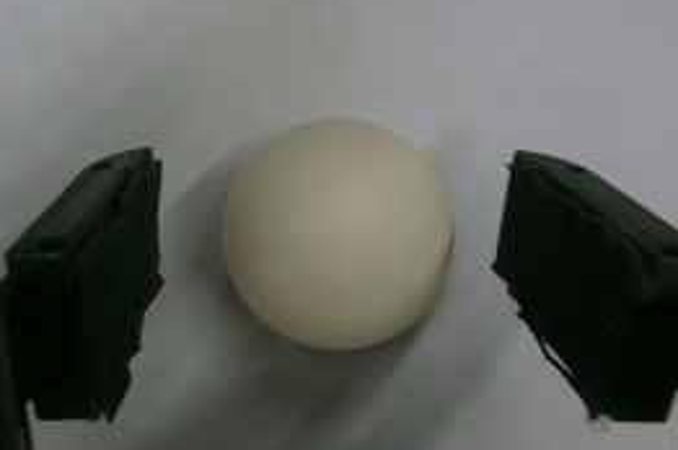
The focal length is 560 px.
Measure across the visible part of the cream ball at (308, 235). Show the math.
Physical span ≈ 3.6 cm
Edges: (223, 235), (451, 235)
Apparent span = 451 − 223 = 228 px
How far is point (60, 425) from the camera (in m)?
0.104
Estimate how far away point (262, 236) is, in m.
0.084
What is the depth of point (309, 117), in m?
0.125
